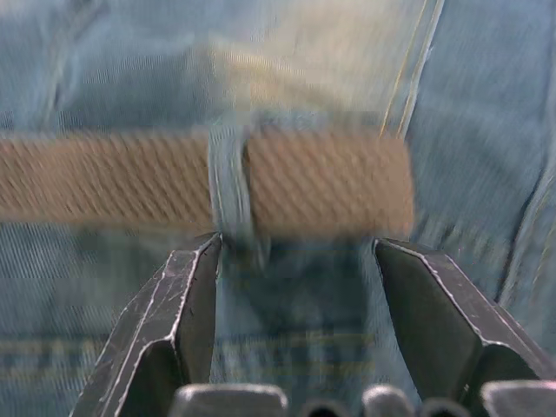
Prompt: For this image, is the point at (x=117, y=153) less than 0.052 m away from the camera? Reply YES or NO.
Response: NO

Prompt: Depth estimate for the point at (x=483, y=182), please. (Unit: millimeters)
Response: Roughly 134 mm.

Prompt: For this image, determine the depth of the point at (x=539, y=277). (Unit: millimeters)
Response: Around 117 mm.

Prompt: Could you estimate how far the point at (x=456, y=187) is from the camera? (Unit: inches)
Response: Roughly 5.3 in from the viewpoint.

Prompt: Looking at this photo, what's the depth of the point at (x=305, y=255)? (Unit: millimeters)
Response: The point at (x=305, y=255) sits about 106 mm away.

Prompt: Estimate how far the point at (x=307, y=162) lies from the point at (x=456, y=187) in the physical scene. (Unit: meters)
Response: Looks like 0.077 m.

